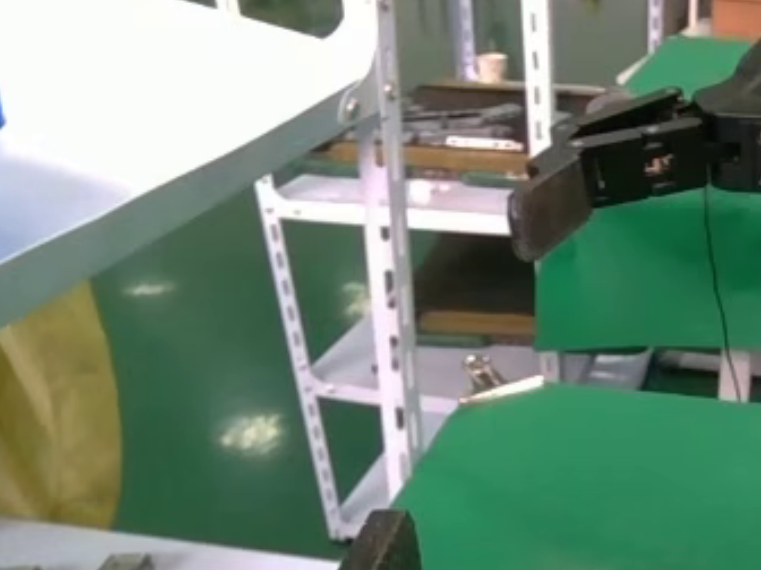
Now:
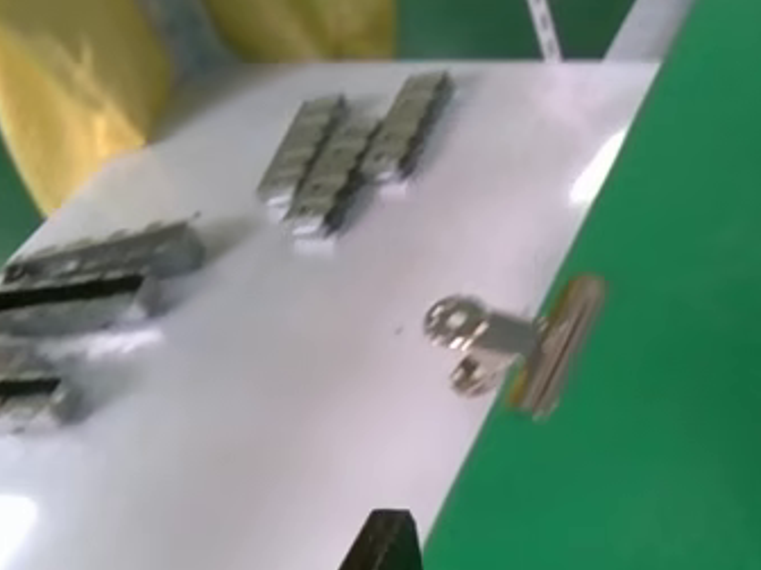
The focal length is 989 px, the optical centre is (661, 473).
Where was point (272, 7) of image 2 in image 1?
out of view
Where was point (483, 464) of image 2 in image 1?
out of view
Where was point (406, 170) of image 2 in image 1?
out of view
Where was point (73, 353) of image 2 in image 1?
out of view
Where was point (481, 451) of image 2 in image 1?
out of view
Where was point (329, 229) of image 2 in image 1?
out of view
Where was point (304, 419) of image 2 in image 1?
out of view
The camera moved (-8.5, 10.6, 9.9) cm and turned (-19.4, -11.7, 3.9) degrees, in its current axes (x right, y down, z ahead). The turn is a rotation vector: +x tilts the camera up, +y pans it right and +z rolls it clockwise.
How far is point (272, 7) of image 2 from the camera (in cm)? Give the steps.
In image 1: out of view, so can't triangulate
Depth ≈ 75.6 cm
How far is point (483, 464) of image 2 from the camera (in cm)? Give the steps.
In image 1: out of view, so can't triangulate
Depth ≈ 34.4 cm
